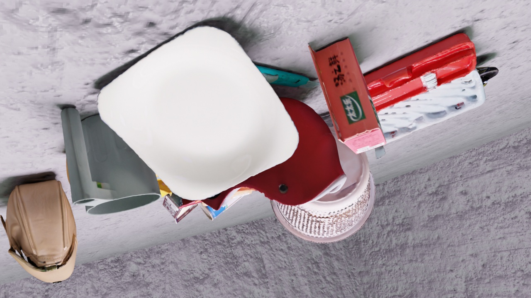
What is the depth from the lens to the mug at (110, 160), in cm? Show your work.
Edges: (98, 114), (98, 214)
Physical size across the line of sight ≈ 11.4 cm
Size in pixels = 214 − 114 = 100 px
Focal length ≈ 380 px
Distance from the camera = focal length × physical size ÷ size in pixels = 380 × 11.4 ÷ 100 = 43.3 cm
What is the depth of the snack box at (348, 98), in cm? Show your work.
Edges: (339, 40), (378, 158)
Physical size across the line of sight ≈ 14.7 cm
Size in pixels = √((378 − 339)² + (158 − 40)²) = 124 px
Distance from the camera = focal length × physical size ÷ size in pixels = 380 × 14.7 ÷ 124 = 45.0 cm
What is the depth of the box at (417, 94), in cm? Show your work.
Edges: (373, 105), (476, 62)
Physical size across the line of sight ≈ 17.0 cm
Size in pixels = √((476 − 373)² + (105 − 62)²) = 112 px
Distance from the camera = focal length × physical size ÷ size in pixels = 380 × 17.0 ÷ 112 = 57.7 cm
